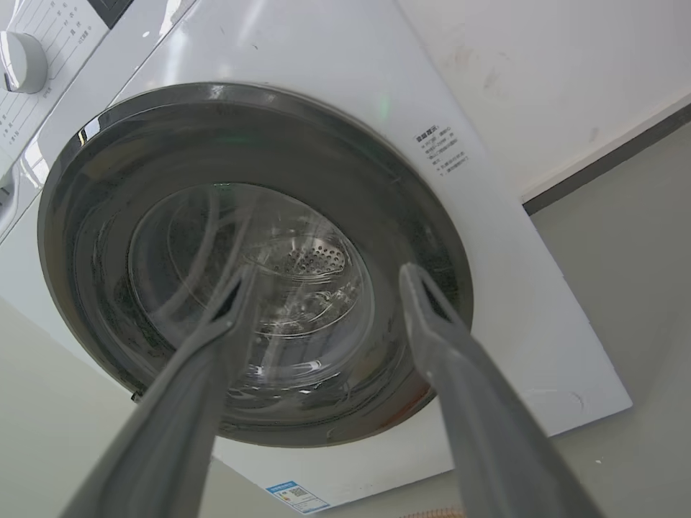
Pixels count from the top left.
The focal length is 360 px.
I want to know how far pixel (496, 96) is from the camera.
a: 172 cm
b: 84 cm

b: 84 cm

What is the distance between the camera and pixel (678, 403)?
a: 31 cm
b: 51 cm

b: 51 cm

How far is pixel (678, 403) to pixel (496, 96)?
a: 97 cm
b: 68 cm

b: 68 cm

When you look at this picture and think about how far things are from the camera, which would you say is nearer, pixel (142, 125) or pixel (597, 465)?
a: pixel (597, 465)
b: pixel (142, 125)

b: pixel (142, 125)

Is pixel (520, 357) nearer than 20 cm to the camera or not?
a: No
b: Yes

a: No

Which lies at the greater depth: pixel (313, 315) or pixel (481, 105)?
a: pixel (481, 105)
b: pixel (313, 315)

a: pixel (481, 105)

